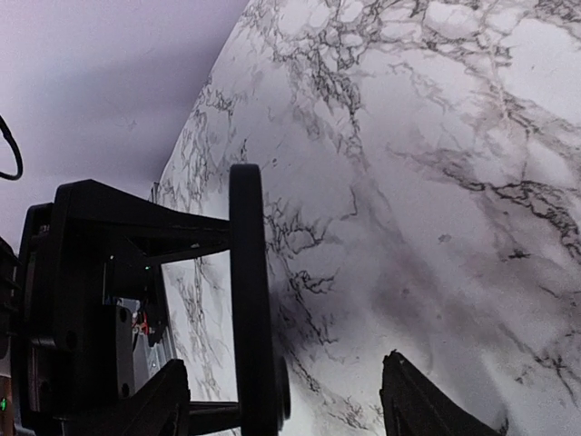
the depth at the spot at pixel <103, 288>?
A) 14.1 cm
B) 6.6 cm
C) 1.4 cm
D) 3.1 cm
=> A)
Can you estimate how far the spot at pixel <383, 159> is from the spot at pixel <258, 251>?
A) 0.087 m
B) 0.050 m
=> A)
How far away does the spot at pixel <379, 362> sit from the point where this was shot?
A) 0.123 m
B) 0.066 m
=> A)
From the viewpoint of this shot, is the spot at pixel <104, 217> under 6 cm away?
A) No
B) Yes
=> A)
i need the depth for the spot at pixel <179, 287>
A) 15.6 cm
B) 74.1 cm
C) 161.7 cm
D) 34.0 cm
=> D)
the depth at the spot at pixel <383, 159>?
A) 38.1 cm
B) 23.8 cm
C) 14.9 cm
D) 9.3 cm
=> C)
